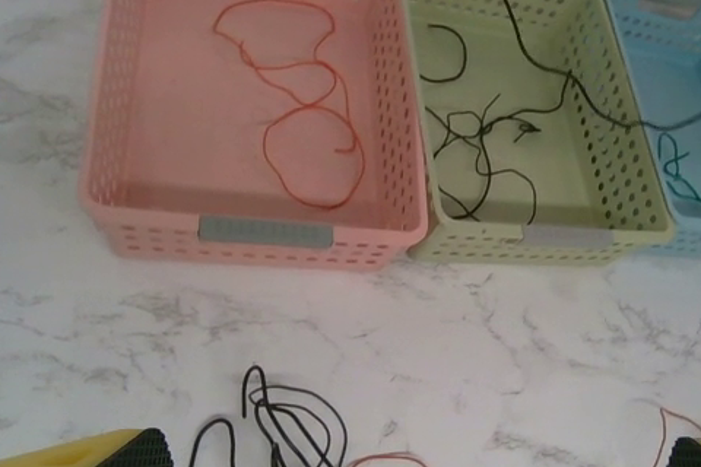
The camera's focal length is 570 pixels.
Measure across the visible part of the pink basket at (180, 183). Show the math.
Physical span ≈ 21.4 cm
Opposite edges: (91, 104), (416, 104)
Span in pixels = 416 - 91 = 325 px
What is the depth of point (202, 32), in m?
0.475
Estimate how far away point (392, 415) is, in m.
0.412
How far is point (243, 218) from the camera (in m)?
0.340
